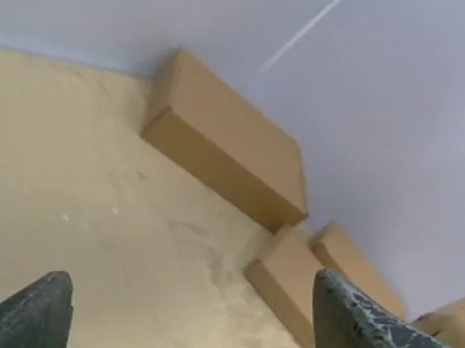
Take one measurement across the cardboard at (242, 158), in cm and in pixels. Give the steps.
Real span ≈ 28.6 cm
Endpoints: (154, 85), (307, 212)
Span in the image = √((307 − 154)² + (212 − 85)²) = 199 px
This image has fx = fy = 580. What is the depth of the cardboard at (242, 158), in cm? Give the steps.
Depth = focal length × real span ÷ span in the image = 580 × 28.6 ÷ 199 = 83.4 cm
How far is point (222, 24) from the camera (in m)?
0.894
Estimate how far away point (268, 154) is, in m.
0.868
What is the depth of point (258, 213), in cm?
83.9
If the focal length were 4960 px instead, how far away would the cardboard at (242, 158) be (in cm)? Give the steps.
Depth = focal length × real span ÷ span in the image = 4960 × 28.6 ÷ 199 = 712.8 cm
